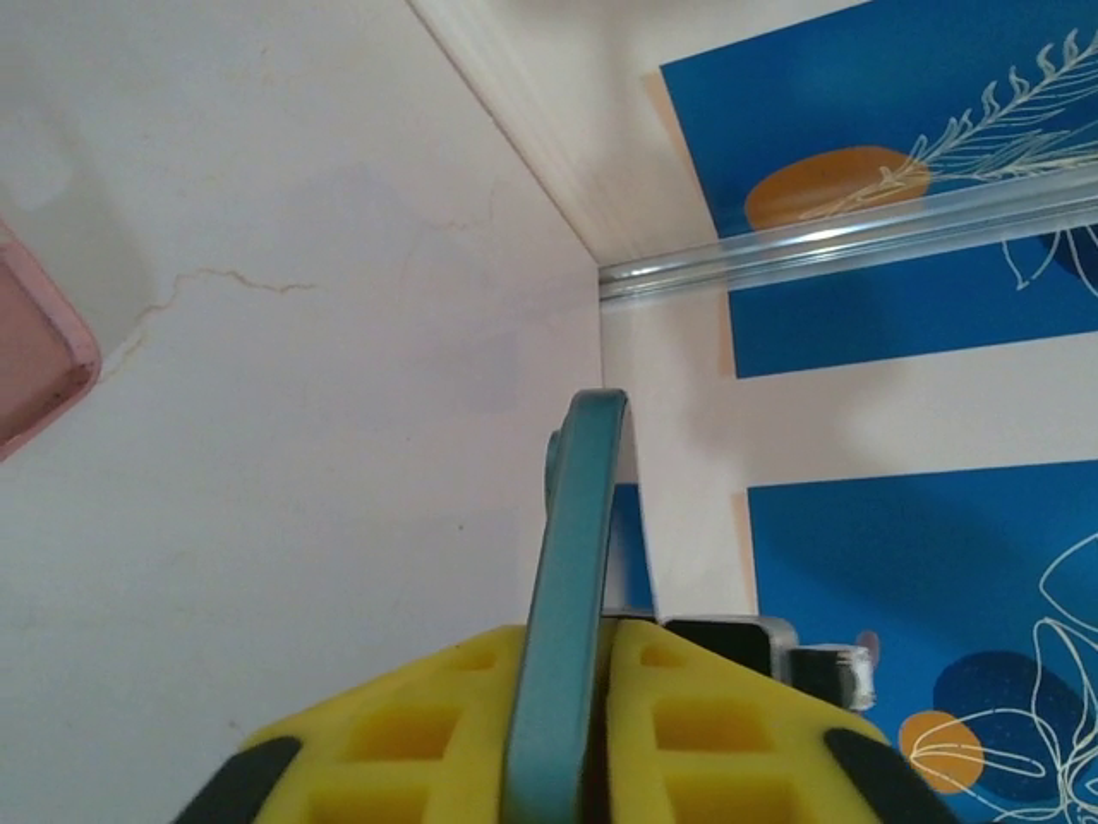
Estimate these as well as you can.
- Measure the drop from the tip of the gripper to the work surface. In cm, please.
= 16.1
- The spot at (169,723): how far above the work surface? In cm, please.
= 0.0
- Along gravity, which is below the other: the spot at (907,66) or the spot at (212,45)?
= spot at (212,45)
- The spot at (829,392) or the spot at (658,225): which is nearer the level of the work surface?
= spot at (658,225)
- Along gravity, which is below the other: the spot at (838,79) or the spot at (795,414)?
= spot at (795,414)
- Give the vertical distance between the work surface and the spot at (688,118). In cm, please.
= 13.4
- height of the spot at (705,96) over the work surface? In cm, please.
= 15.1
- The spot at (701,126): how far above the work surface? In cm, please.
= 14.1
